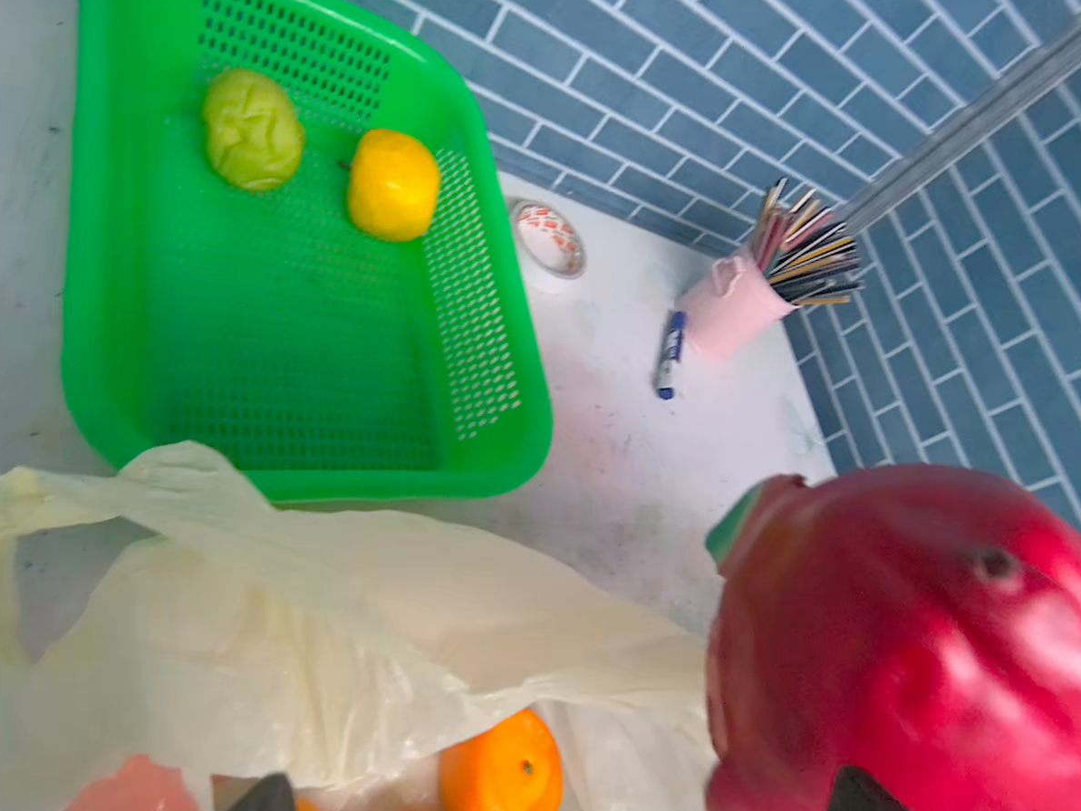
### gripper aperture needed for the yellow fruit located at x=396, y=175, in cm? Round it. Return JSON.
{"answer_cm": 6}

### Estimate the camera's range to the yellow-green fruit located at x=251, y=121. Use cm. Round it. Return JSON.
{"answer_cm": 41}

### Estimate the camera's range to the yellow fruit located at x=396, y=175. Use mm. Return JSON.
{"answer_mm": 462}

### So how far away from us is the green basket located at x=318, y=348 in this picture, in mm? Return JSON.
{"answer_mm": 446}

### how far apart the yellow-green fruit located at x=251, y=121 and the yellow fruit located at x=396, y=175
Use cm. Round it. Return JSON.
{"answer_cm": 10}

